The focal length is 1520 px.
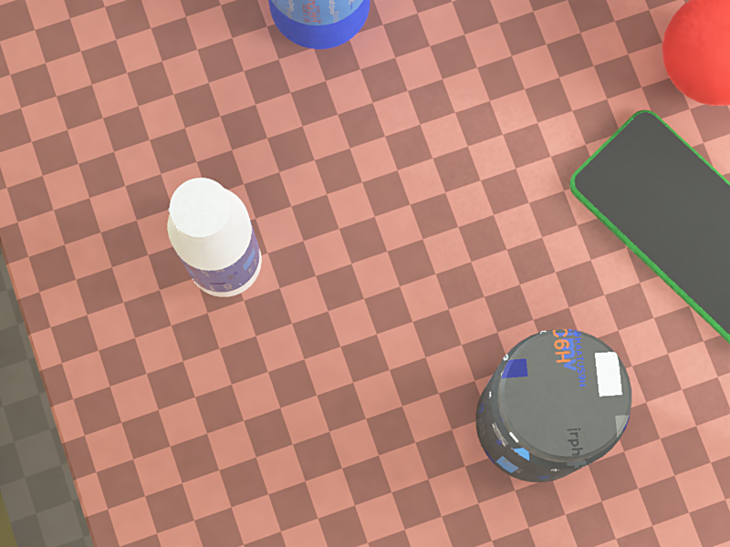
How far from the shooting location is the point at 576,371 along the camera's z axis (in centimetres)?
72.7

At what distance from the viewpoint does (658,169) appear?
877 millimetres

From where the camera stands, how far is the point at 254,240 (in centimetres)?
81.8

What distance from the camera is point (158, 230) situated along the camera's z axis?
2.884 ft

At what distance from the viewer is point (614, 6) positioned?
905mm

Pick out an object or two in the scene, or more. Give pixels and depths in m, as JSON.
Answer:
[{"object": "jar", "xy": [554, 406], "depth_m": 0.724}]

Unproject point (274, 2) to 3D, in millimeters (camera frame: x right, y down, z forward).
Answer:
(-51, -153, 859)

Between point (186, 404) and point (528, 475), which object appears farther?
point (186, 404)

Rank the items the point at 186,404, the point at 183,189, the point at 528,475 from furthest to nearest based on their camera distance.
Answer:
the point at 186,404 > the point at 528,475 > the point at 183,189

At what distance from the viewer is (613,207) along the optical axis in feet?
2.863

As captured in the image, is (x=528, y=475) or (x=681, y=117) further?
(x=681, y=117)

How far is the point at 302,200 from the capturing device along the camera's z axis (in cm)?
88.2

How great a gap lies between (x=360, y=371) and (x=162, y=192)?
155 millimetres

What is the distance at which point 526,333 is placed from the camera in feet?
2.844

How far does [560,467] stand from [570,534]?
0.395 feet

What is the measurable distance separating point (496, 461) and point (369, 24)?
0.888ft

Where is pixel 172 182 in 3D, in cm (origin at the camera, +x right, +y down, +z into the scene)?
(-11.2, -5.3, 88.4)

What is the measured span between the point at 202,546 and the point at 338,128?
0.252 m
